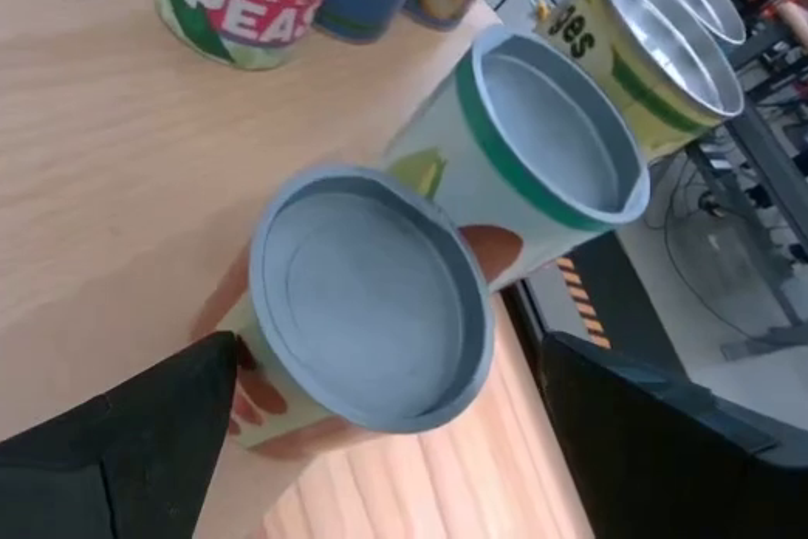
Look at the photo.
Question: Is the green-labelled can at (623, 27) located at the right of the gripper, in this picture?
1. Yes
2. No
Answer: 1

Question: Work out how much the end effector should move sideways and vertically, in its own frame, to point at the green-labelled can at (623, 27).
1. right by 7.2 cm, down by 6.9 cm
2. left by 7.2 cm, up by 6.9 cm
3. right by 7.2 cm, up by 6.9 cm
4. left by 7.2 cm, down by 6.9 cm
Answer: 3

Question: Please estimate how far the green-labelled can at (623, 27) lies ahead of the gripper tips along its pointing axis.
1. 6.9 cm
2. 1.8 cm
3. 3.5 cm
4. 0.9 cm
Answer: 1

